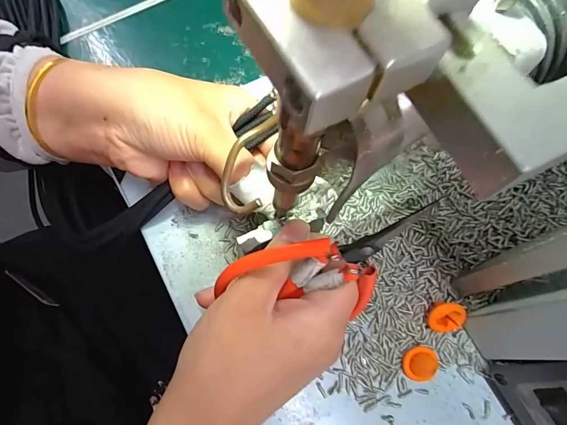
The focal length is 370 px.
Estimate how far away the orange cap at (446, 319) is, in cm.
21.3
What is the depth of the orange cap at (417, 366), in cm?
20.9
